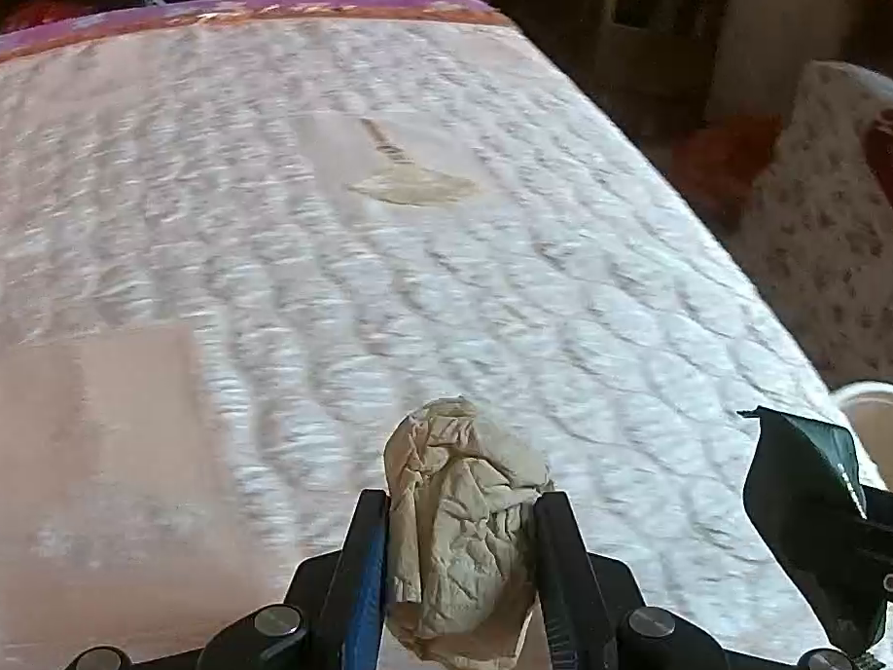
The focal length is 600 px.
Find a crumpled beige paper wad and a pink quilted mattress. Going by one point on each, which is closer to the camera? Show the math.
Crumpled beige paper wad: at (459, 510), depth ≈ 10.7 cm
Pink quilted mattress: at (177, 276), depth ≈ 25.3 cm
Comparison: 10.7 < 25.3
Answer: crumpled beige paper wad
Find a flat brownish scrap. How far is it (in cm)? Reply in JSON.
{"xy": [411, 183], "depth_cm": 32.8}
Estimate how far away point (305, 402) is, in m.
0.22
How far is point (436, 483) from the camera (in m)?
0.11
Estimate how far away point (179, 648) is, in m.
0.15
